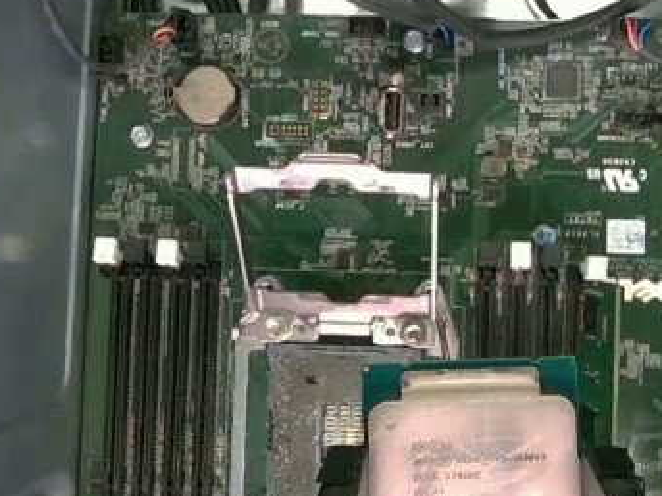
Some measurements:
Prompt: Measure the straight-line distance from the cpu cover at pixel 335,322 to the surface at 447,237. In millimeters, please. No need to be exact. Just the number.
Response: 47

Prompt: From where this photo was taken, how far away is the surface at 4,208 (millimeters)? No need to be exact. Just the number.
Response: 231

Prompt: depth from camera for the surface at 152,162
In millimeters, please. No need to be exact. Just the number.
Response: 275

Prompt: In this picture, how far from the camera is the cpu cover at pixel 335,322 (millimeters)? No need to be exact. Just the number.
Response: 261

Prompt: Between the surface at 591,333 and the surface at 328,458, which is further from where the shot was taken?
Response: surface at 591,333

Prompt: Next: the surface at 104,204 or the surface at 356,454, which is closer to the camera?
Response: surface at 356,454

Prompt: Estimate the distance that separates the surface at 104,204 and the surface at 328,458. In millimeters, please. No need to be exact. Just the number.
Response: 154

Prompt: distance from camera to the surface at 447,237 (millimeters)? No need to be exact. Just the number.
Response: 260

